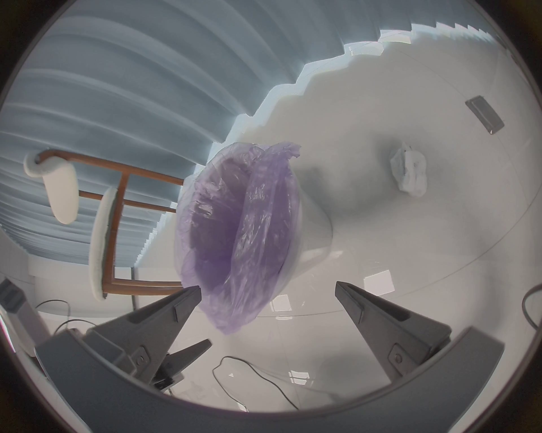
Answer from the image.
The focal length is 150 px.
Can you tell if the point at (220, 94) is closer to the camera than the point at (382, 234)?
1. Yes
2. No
2.
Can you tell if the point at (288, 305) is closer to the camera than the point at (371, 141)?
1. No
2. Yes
1.
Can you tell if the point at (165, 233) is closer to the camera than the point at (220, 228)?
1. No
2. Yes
1.
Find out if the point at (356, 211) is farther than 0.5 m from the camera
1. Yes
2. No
2.
